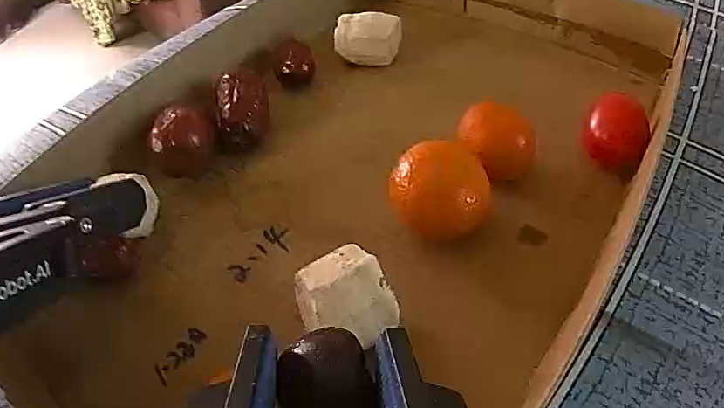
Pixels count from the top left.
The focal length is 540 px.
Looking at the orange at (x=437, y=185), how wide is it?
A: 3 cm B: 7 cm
A

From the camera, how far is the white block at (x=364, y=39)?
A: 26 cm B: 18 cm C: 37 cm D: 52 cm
A

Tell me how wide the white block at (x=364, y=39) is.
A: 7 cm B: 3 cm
B

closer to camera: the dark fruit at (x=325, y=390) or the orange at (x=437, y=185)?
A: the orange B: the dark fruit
B

